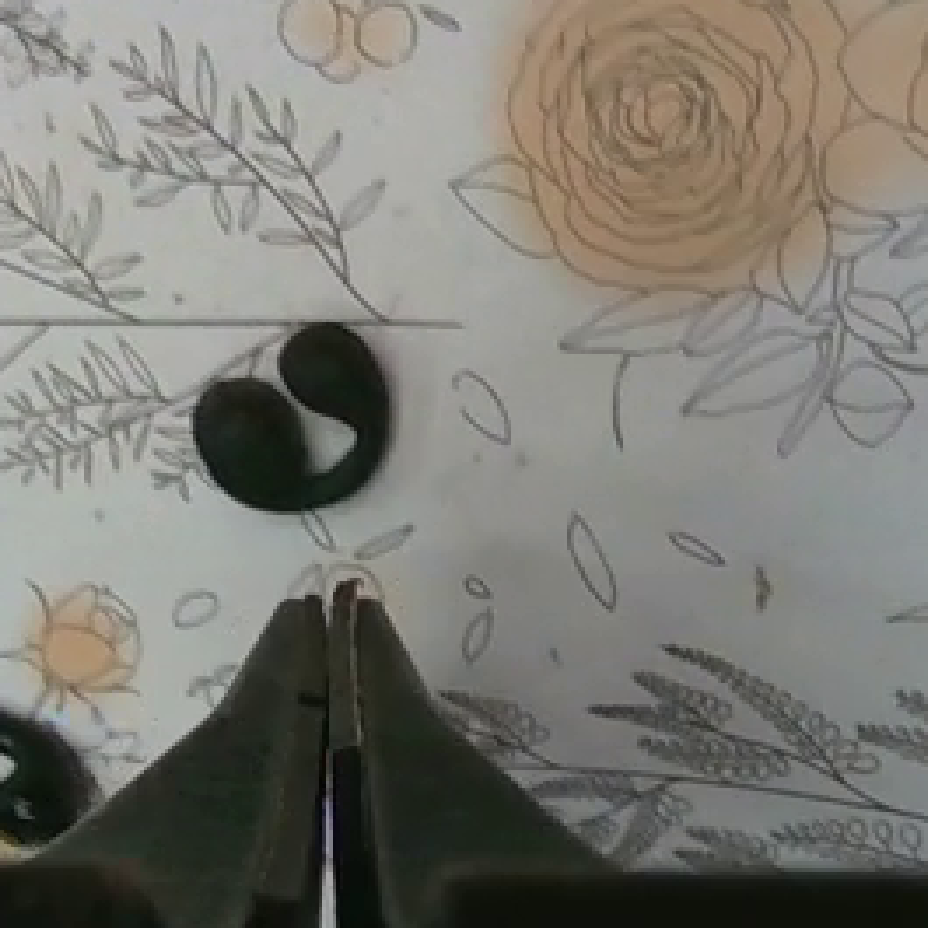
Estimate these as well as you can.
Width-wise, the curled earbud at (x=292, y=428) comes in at 0.018 m.
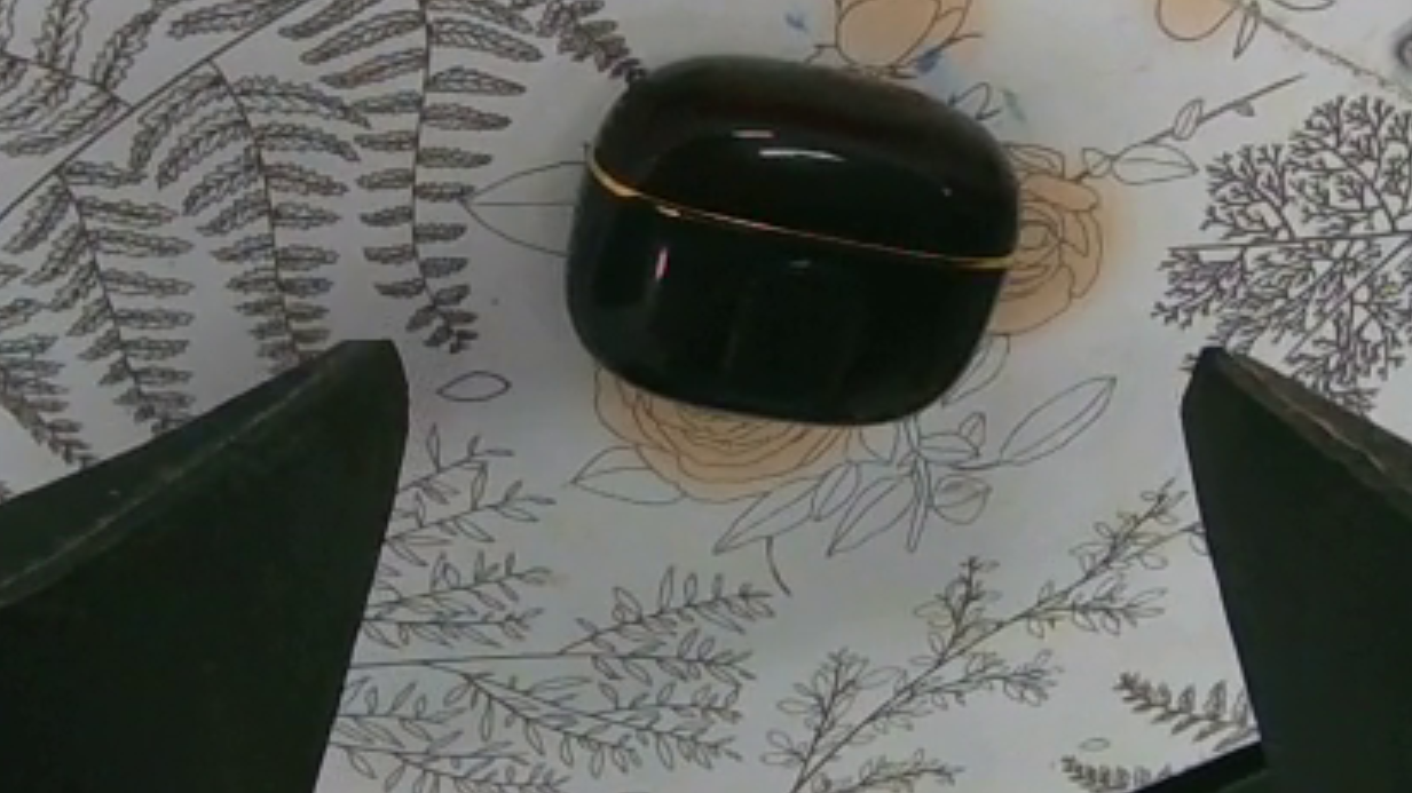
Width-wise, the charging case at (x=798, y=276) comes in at 0.052 m.
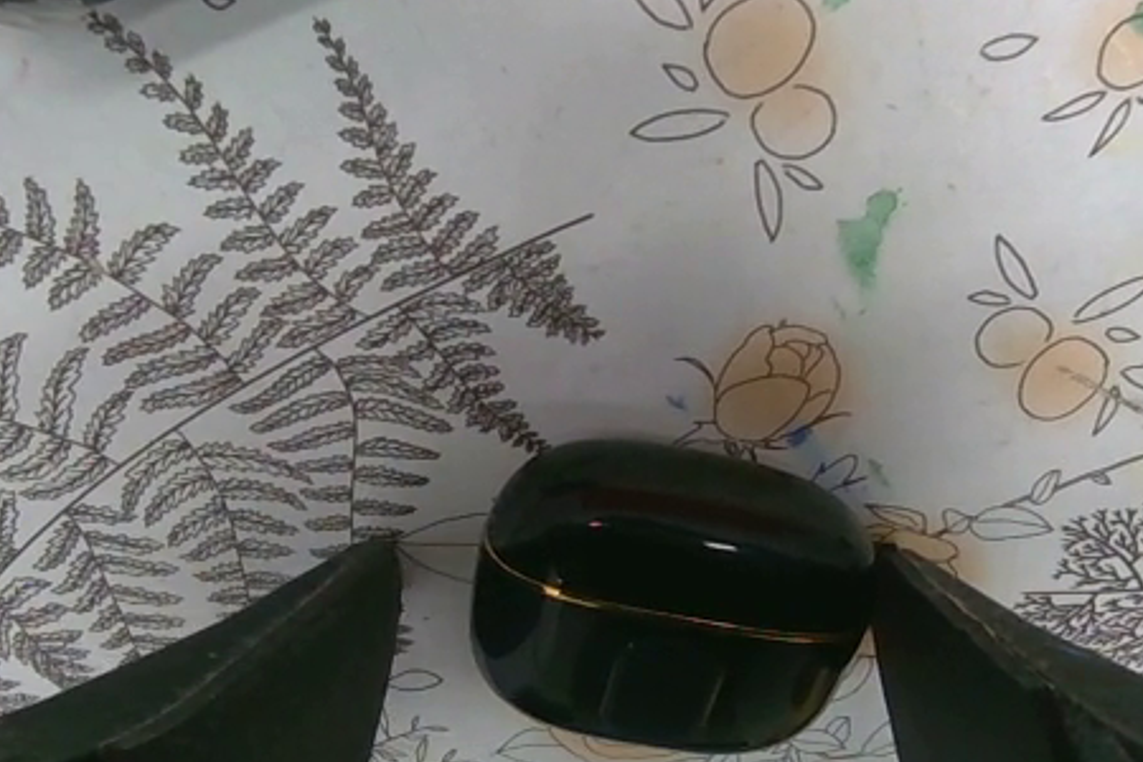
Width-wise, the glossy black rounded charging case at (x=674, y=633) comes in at 0.052 m.
